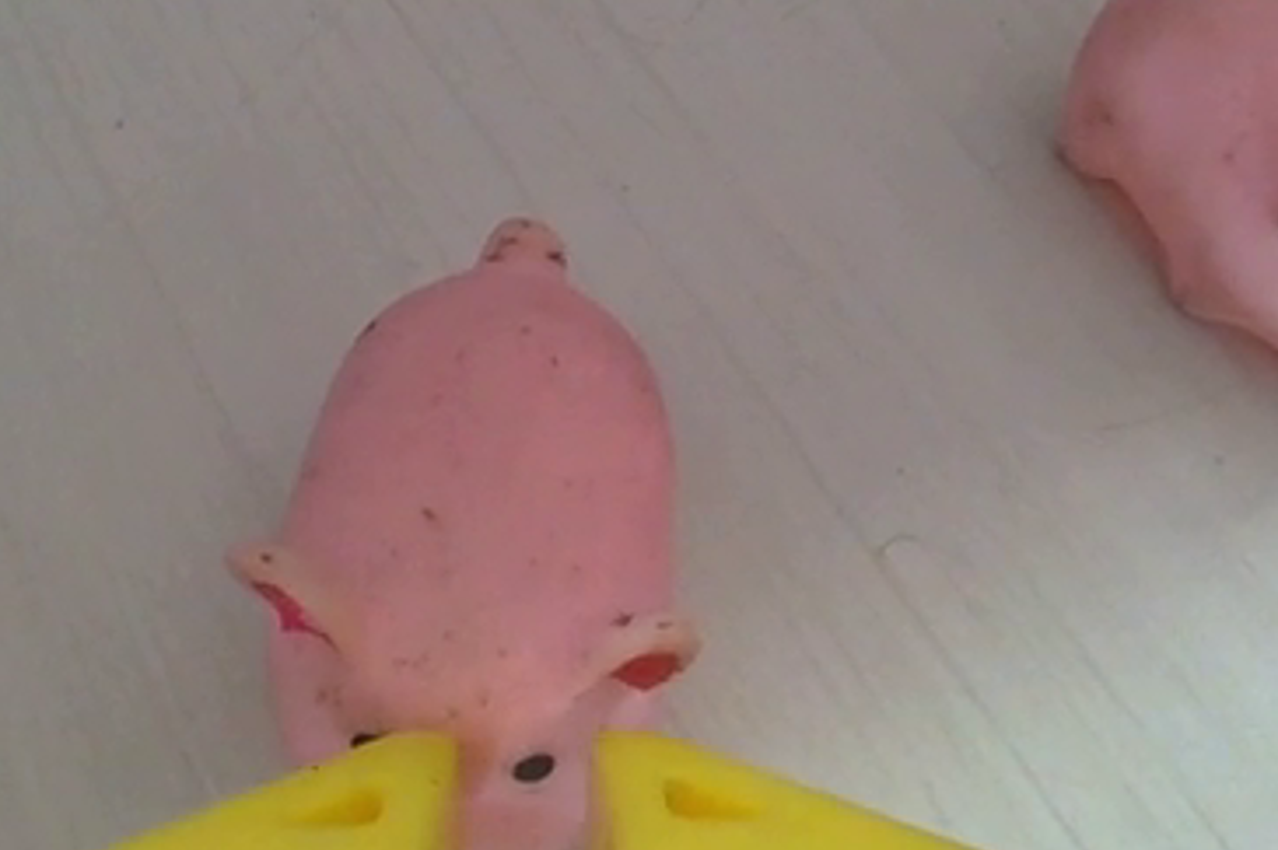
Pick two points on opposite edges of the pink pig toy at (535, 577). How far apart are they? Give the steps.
Physical size ≈ 3.3 cm
Endpoints: (313, 435), (681, 671)
Size in the image = sqrt((681 - 313)^2 + (671 - 435)^2) = 437 px
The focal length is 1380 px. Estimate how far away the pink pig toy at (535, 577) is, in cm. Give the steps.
Distance from the camera = focal length * physical size / size in the image = 1380 * 3.3 / 437 = 10.4 cm
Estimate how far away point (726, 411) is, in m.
0.131
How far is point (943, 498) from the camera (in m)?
0.127
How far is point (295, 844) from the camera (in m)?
0.075
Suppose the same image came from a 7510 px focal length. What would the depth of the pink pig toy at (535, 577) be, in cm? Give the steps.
Distance from the camera = focal length * physical size / size in the image = 7510 * 3.3 / 437 = 56.7 cm
